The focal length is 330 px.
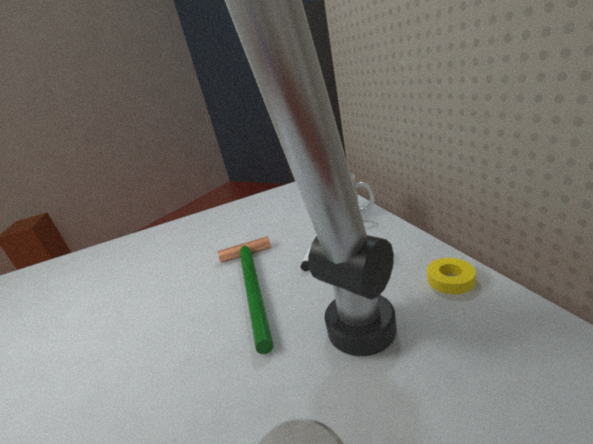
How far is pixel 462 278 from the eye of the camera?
47.0 cm

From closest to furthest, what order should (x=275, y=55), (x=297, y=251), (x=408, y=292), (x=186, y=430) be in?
1. (x=275, y=55)
2. (x=186, y=430)
3. (x=408, y=292)
4. (x=297, y=251)

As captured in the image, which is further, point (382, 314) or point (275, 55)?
point (382, 314)

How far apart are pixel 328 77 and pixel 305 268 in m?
1.279

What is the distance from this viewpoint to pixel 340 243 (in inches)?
13.64

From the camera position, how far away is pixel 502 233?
598mm

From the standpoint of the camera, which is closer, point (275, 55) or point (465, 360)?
point (275, 55)

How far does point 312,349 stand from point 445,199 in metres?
0.465

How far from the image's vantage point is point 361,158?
3.311 feet

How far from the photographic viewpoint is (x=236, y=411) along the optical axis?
378 mm

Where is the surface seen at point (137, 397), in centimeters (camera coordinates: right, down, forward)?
(-20.7, 22.9, 42.4)

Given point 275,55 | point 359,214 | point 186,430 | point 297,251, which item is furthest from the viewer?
point 297,251

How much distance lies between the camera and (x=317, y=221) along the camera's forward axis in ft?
1.113

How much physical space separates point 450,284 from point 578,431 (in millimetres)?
203

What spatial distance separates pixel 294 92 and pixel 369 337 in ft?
0.954

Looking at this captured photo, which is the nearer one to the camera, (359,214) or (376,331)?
(359,214)

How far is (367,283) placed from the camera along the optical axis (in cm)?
35.7

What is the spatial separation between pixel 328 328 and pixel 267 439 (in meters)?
0.203

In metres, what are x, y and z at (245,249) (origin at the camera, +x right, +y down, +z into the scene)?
(-0.104, 0.056, 0.669)

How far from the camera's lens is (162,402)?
40.8cm

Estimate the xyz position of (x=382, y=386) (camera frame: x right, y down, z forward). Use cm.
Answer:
(9.8, 18.7, 36.8)

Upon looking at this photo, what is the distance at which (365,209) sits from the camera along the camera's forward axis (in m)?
0.716

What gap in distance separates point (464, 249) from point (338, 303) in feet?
1.417
